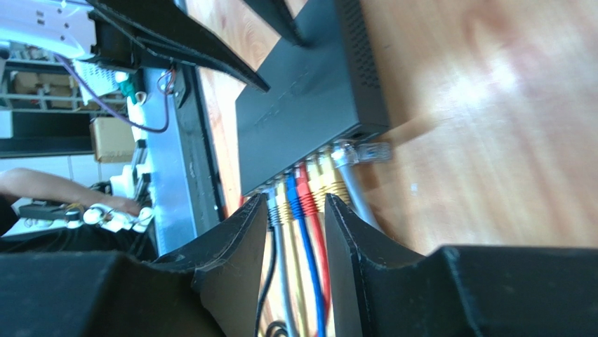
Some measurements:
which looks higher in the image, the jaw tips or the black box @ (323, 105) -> the black box @ (323, 105)
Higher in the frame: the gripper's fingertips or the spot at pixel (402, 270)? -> the gripper's fingertips
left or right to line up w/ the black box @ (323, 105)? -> right
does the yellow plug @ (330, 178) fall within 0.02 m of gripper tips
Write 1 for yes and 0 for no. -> 0
